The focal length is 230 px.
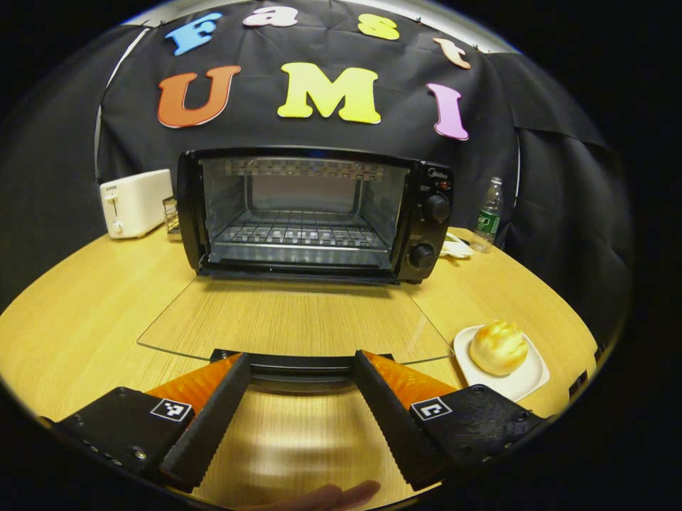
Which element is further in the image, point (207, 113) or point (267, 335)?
point (207, 113)

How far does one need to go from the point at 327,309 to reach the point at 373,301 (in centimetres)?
5.9

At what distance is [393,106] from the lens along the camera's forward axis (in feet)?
1.893

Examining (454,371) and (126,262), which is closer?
(454,371)

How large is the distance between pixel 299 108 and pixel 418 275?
0.618 metres

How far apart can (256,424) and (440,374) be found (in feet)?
0.537

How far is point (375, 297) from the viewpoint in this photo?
27.8 cm

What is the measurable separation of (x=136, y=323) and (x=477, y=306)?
43.5cm

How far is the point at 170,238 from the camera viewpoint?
0.362 meters

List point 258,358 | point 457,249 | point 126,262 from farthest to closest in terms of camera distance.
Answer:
1. point 457,249
2. point 126,262
3. point 258,358

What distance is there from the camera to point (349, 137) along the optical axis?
0.601 meters

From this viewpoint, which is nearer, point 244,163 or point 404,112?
point 244,163

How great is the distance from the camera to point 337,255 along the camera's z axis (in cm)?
29.7

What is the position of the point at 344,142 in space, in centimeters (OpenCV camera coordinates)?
(2.3, -38.4, 60.4)

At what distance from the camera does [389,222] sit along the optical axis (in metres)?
0.291

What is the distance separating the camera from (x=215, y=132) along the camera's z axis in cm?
51.1

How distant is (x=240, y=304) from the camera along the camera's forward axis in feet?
0.765

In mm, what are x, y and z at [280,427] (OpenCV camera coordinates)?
(-36, 138, 111)

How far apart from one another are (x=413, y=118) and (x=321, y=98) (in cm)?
30.5

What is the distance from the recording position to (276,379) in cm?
13.1

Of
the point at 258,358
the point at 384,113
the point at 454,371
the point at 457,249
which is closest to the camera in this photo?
the point at 258,358

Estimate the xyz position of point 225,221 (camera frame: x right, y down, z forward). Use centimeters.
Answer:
(-16.7, -5.9, 29.8)

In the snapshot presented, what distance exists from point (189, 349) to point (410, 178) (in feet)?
0.997
